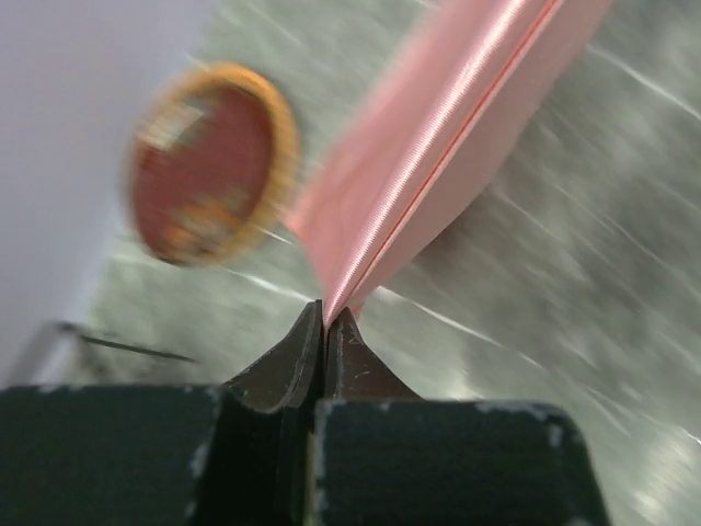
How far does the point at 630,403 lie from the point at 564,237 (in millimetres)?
104

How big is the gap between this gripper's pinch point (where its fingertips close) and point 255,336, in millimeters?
220

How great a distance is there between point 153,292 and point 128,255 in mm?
52

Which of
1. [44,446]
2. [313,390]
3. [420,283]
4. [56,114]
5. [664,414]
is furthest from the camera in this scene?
[56,114]

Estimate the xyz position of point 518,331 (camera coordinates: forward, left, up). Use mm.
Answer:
(274, -109, -42)

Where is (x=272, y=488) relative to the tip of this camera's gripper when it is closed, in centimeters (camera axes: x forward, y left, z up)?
(-9.2, 0.4, -1.2)

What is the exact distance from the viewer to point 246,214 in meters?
0.339

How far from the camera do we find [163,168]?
376 millimetres

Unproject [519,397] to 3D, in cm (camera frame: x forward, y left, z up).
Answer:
(26.9, -10.8, -8.3)

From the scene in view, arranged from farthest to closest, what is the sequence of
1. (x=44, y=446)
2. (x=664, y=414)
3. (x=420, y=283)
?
(x=420, y=283) > (x=664, y=414) > (x=44, y=446)

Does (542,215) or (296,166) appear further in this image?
(296,166)

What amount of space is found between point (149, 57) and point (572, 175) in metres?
0.371

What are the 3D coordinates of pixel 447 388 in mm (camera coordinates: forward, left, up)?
(288, -66, -82)

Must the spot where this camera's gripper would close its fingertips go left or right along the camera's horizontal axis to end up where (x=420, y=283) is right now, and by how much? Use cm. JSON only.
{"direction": "right", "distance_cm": 5.6}

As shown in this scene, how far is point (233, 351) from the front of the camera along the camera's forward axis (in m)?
0.361

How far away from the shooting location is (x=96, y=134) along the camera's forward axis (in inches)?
14.81

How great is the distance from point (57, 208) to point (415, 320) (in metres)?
0.324

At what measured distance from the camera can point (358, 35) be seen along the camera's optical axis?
34.9cm

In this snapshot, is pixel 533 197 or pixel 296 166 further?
pixel 296 166

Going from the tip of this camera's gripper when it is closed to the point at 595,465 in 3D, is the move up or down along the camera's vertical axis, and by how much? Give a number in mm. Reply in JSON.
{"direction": "down", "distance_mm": 99}

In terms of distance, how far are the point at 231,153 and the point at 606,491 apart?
1.141 ft

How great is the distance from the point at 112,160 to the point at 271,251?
7.25 inches

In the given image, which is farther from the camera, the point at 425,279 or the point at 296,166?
the point at 296,166

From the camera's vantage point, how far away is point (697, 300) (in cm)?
23.8

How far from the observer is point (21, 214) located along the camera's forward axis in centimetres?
35.0

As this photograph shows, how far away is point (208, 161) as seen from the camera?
0.362 meters

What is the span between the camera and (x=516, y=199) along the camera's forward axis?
0.932ft
